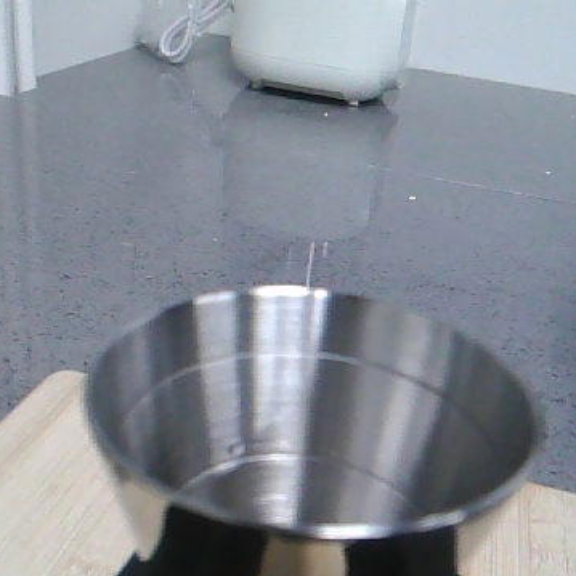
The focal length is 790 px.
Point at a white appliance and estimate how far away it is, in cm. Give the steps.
Location: (340, 48)
Edge pixels: (233, 52), (408, 52)
Span in the image = 408 - 233 = 175 px
Physical span ≈ 21.0 cm
Distance from the camera = focal length × physical span / span in the image = 790 × 21.0 / 175 = 94.8 cm
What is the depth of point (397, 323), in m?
0.099
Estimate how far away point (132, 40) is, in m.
1.079
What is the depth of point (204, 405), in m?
0.102
